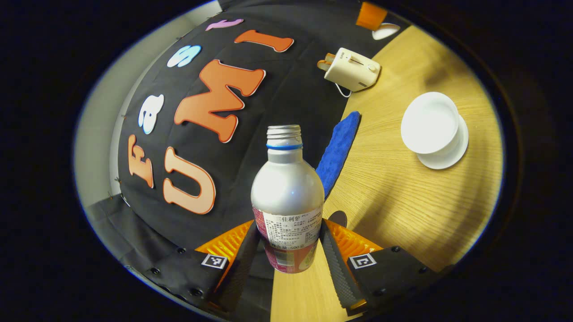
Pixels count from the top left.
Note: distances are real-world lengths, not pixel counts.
Q1. Between the spot at pixel (318, 185) and the spot at pixel (207, 105), what's the distance?
A1. approximately 52.0 cm

Q2. Work out how far the spot at pixel (236, 133) is from the camera's viewpoint.
A2. approximately 46.5 cm

Q3. Tell me the distance from the camera to the spot at pixel (266, 99).
A3. approximately 45.7 cm

